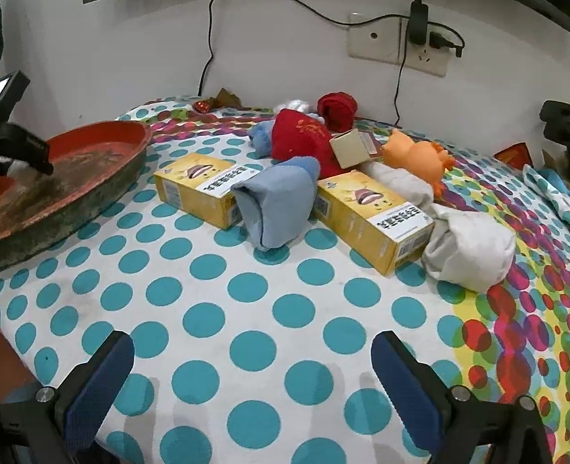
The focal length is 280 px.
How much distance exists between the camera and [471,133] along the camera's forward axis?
40.7 centimetres

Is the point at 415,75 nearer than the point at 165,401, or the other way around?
the point at 165,401

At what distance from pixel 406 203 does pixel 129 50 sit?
664mm

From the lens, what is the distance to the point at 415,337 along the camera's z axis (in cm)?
14.6

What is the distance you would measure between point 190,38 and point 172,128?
0.226 meters

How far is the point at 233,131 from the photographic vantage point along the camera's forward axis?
392 mm

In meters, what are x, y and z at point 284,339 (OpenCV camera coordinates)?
(0.000, 0.058, 0.146)

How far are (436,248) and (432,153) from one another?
0.129 meters

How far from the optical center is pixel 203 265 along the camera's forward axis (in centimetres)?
18.5

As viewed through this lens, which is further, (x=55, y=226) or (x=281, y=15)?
(x=281, y=15)

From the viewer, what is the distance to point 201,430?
102mm

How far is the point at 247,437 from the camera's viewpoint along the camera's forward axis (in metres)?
0.102

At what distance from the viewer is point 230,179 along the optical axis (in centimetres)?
21.8

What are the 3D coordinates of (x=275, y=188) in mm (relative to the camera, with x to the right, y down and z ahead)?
(-6, -28, 182)

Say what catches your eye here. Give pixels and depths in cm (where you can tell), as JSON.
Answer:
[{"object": "red sock roll", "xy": [338, 111], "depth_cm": 38.5}, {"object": "red pouch", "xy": [299, 138], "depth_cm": 26.6}, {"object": "black stand", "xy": [560, 124]}, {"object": "dotted tablecloth", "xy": [254, 308], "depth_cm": 16.1}, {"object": "light blue sock", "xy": [276, 202], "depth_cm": 18.2}, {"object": "socket plate", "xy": [395, 42], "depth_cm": 36.1}]

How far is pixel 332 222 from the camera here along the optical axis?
0.216 meters

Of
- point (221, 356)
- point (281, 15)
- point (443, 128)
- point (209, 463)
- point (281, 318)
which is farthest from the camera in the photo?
point (443, 128)

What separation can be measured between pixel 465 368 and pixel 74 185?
426 millimetres
